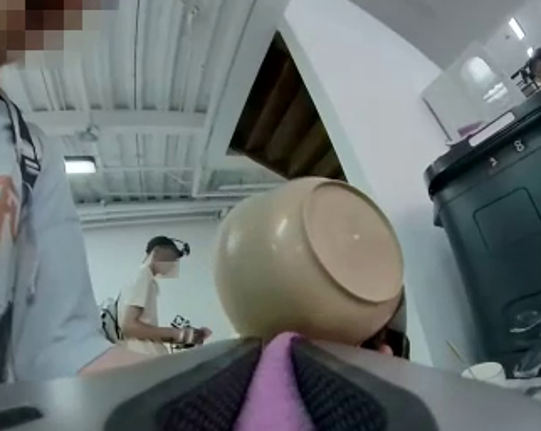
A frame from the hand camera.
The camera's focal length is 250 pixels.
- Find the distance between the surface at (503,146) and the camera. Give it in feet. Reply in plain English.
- Depth: 1.6 feet.
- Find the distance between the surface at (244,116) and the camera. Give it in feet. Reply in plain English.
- Depth: 7.4 feet.
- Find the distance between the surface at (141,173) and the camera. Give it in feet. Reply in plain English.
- Depth: 9.3 feet.
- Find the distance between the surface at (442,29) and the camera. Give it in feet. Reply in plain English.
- Depth: 9.5 feet.
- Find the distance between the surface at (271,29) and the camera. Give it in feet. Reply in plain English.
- Depth: 4.6 feet.
